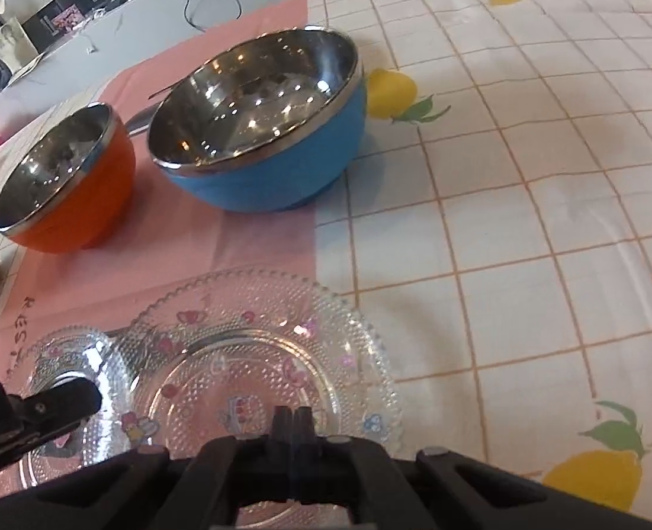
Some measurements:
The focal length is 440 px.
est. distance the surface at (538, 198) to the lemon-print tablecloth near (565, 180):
2.2 centimetres
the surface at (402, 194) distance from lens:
24.4 centimetres
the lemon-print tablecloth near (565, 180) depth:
21.5 centimetres
